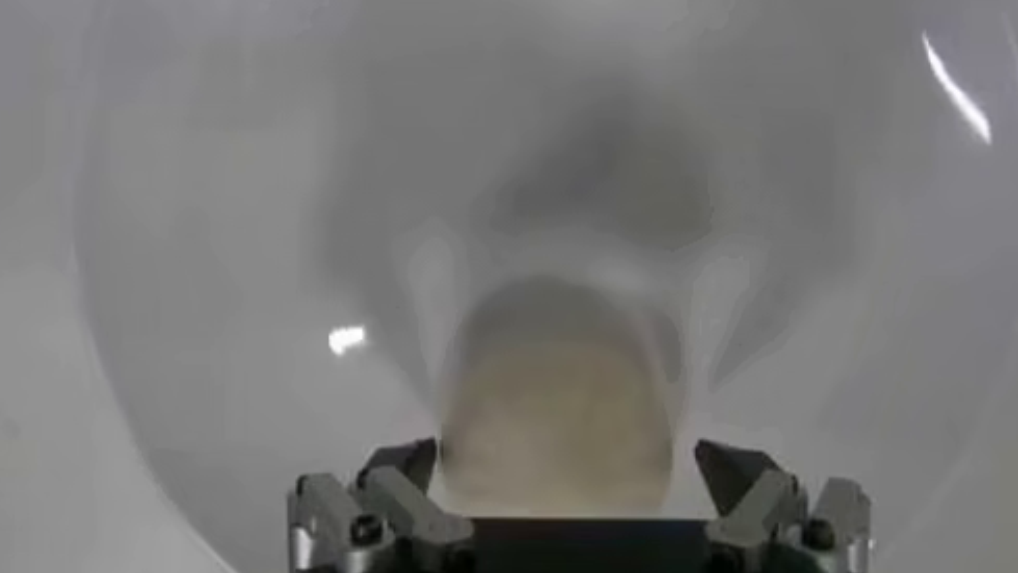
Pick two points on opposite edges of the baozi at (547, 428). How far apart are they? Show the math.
Physical span ~ 8.3 cm
Opposite edges: (444, 428), (669, 428)
Apparent span = 669 - 444 = 225 px
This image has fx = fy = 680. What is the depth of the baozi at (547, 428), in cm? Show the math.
Distance from the camera = focal length * physical span / apparent span = 680 * 8.3 / 225 = 25.1 cm
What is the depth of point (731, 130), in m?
0.241
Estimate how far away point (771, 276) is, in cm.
25.2
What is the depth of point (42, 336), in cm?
23.0
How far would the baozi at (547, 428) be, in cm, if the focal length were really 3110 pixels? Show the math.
Distance from the camera = focal length * physical span / apparent span = 3110 * 8.3 / 225 = 114.7 cm
